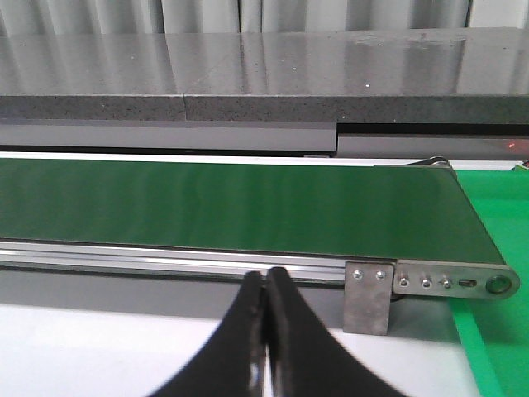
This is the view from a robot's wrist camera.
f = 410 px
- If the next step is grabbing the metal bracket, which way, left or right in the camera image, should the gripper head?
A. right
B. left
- A. right
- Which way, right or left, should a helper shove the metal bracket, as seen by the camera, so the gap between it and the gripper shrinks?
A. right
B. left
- B. left
